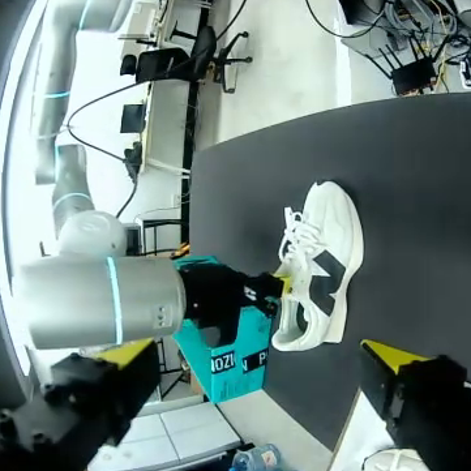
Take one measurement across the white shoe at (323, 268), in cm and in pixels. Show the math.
Actual size ≈ 12.3 cm
Endpoints: (280, 263), (356, 272)
Size in pixels = sqrt((356 - 280)^2 + (272 - 263)^2) = 77 px
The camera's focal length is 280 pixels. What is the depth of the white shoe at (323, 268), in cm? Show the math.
Distance from the camera = focal length * actual size / size in pixels = 280 * 12.3 / 77 = 44.7 cm
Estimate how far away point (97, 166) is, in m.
2.710
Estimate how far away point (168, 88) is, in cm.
298.2
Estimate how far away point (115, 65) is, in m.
2.444
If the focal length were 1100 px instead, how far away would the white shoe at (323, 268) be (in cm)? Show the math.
Distance from the camera = focal length * actual size / size in pixels = 1100 * 12.3 / 77 = 175.7 cm
